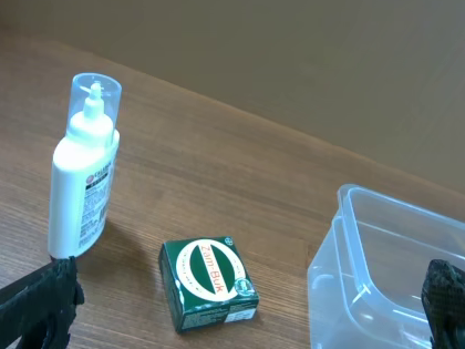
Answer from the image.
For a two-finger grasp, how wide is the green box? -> Just about 64 millimeters.
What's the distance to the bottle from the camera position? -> 232 millimeters.
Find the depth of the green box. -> Maybe 265 millimeters.
